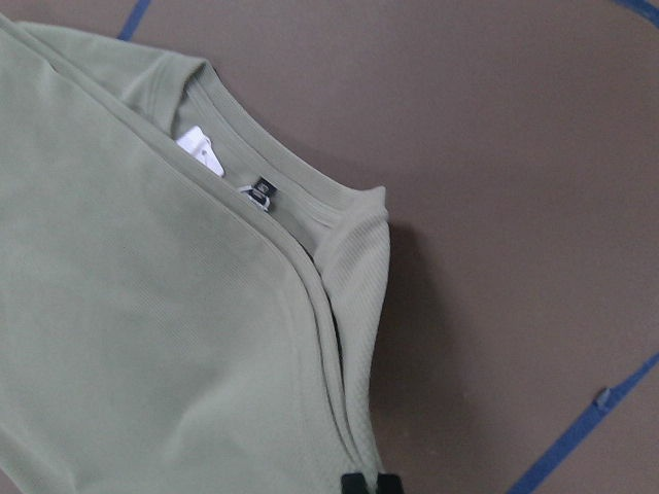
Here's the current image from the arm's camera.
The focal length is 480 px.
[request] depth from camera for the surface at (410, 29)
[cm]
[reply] Roughly 29.2 centimetres.
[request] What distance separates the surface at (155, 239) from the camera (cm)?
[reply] The camera is 34.8 centimetres from the surface at (155, 239).
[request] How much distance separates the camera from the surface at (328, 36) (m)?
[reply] Somewhere near 0.307 metres.
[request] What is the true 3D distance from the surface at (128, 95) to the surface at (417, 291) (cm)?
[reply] The distance is about 25.1 centimetres.
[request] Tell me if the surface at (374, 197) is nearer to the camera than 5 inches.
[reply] no
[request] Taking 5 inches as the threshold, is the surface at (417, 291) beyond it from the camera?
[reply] yes
